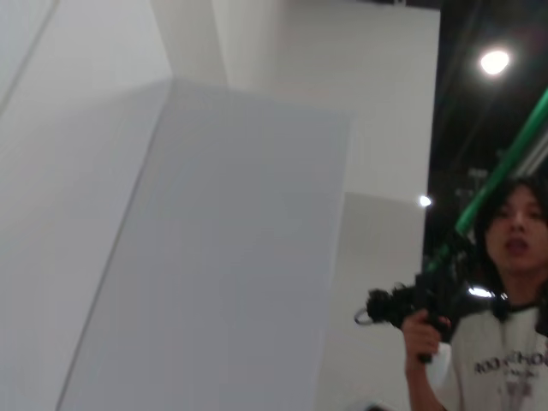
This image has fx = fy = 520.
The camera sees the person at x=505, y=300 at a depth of 109.6 centimetres.
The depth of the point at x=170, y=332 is 85.7 centimetres.
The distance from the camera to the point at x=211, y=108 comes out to 105.1 centimetres.
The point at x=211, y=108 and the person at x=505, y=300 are 72.5 centimetres apart.
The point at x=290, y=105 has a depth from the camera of 106.5 centimetres.
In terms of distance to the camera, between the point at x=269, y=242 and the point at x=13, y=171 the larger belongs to the point at x=269, y=242.
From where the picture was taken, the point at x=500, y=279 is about 112.5 centimetres away.
